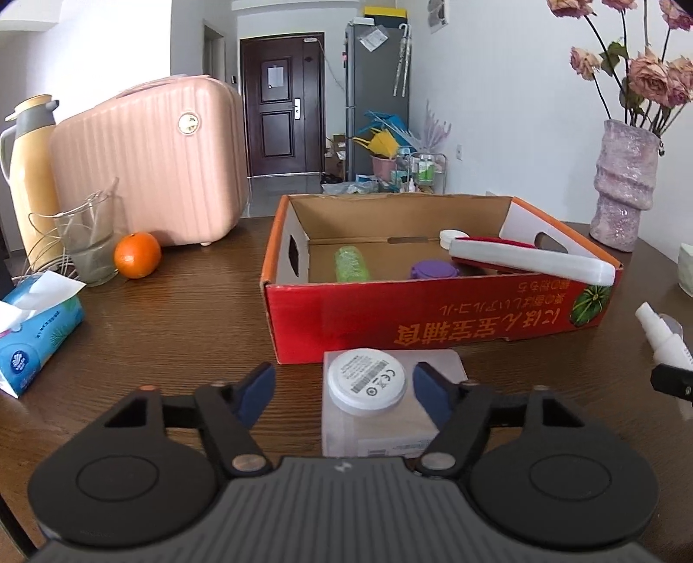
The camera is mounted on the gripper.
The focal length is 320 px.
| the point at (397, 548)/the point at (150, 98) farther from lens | the point at (150, 98) |
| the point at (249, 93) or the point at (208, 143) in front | the point at (208, 143) |
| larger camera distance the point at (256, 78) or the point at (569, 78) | the point at (256, 78) |
